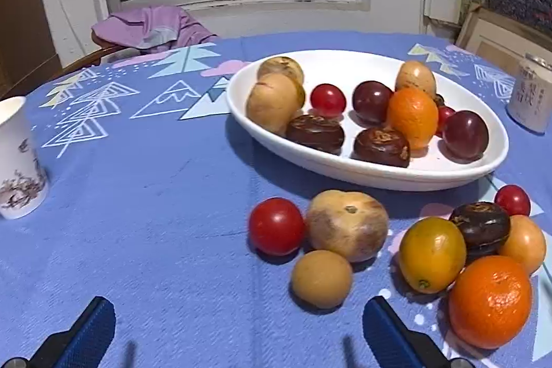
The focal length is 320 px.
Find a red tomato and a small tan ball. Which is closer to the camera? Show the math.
Red tomato: pixel (276, 226), depth: about 16.0 cm
Small tan ball: pixel (321, 278), depth: about 13.8 cm
Comparison: 13.8 < 16.0
Closer: small tan ball
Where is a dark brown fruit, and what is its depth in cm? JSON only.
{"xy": [480, 225], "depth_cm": 14.0}
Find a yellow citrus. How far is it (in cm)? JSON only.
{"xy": [432, 254], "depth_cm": 12.9}
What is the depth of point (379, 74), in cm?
32.3
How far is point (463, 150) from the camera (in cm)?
20.0
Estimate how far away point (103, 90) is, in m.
0.400
